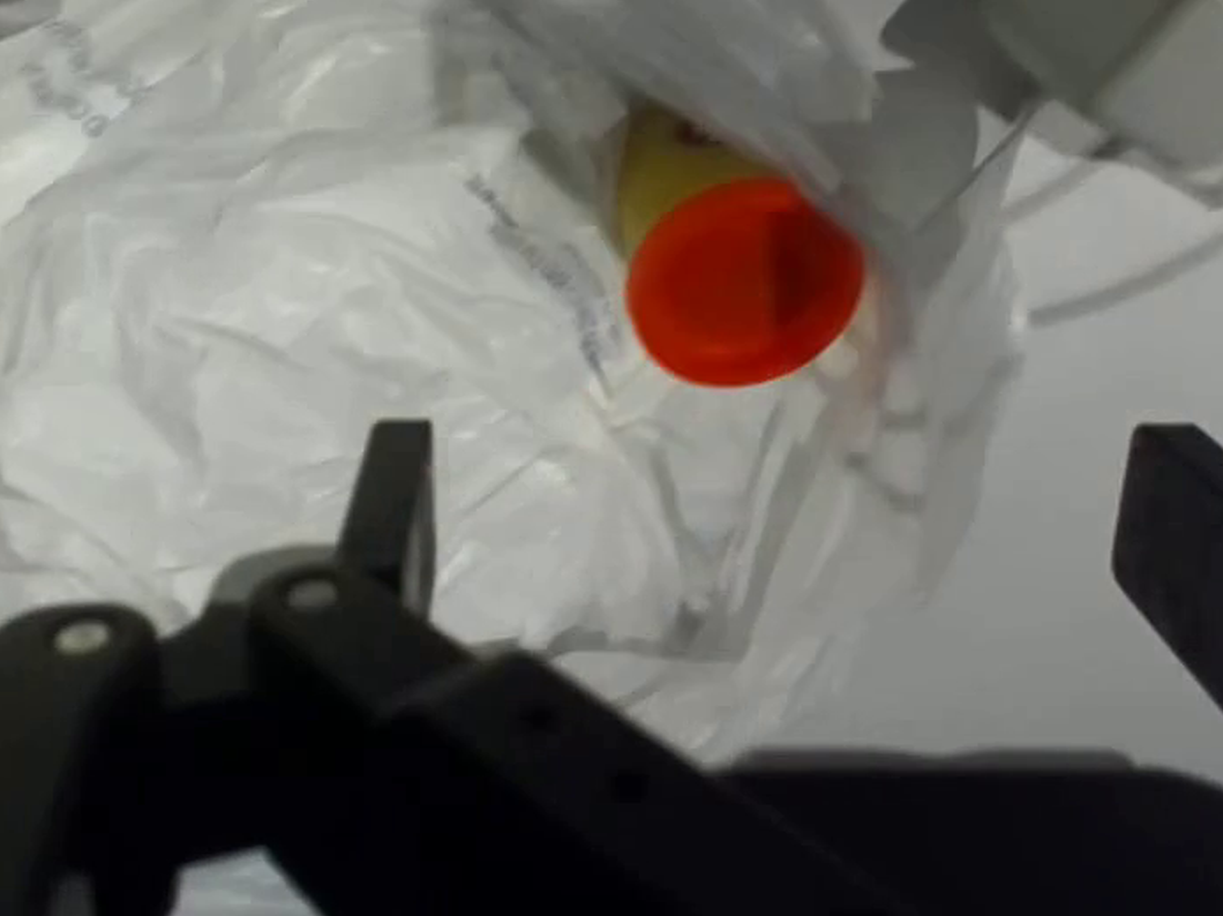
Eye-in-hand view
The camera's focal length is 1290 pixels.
Between the bag and the white bottle, the one that comes first in depth is the white bottle.
From the orange cup near (727,256) to the bag near (251,336) it is 12.2 centimetres.
The orange cup has a width of 5.5 centimetres.
